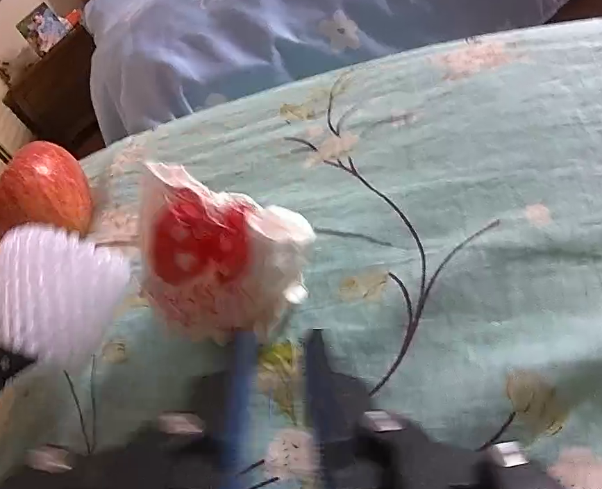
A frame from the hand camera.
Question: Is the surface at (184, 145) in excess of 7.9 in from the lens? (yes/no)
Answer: yes

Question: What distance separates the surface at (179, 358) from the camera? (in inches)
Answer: about 7.0 in

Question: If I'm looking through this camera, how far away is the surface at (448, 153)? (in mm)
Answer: about 177 mm

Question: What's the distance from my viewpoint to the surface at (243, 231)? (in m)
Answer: about 0.127 m

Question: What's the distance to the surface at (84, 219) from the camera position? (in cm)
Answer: about 27.5 cm

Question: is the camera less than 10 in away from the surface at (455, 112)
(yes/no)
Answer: yes

